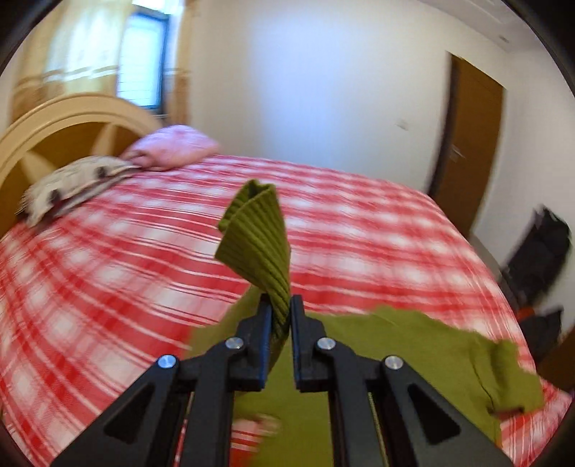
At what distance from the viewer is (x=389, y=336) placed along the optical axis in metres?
0.292

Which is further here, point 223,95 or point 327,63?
point 223,95

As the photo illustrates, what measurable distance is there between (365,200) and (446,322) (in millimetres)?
592

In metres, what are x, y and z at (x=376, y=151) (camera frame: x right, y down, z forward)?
(0.925, -0.913, 1.855)

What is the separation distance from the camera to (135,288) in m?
0.332

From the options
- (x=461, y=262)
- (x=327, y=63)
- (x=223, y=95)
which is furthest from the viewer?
(x=223, y=95)

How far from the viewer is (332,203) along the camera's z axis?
2.445ft

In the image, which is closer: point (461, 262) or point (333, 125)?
point (461, 262)

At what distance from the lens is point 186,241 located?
47.4cm

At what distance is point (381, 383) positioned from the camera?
5.7 centimetres

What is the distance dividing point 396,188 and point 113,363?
1300mm

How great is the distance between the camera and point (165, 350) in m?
0.251

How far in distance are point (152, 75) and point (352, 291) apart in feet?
6.635

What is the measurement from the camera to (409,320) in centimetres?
31.9

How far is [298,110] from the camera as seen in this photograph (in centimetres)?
179.7

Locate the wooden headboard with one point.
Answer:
(43,126)

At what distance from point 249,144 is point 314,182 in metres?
1.395

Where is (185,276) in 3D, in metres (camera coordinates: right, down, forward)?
(-0.179, 0.059, 0.382)
